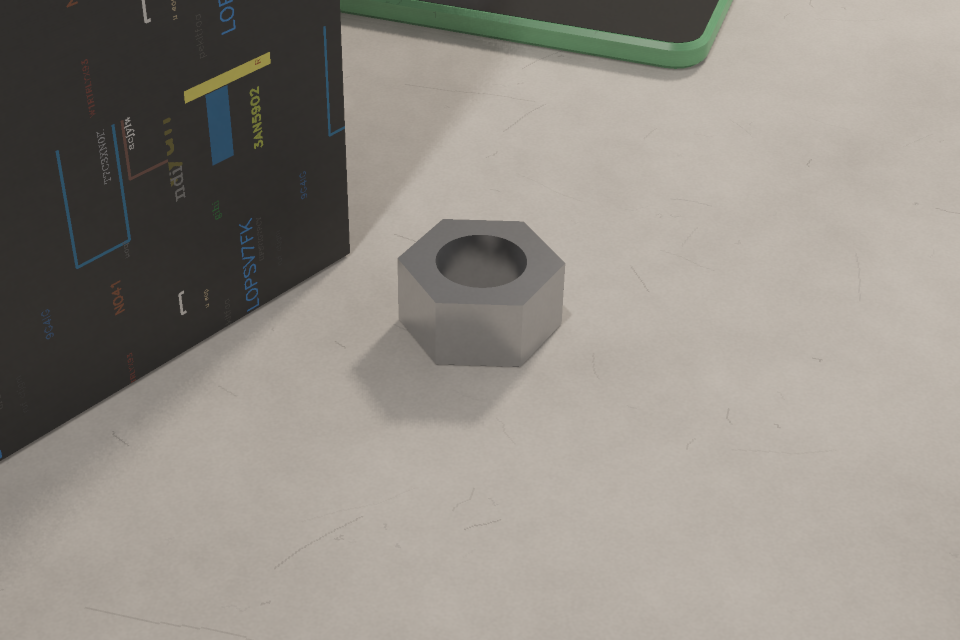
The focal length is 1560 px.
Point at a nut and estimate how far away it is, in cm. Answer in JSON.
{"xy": [480, 313], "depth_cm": 33.1}
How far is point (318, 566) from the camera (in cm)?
29.2
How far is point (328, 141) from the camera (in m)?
0.35
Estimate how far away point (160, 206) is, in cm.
31.7
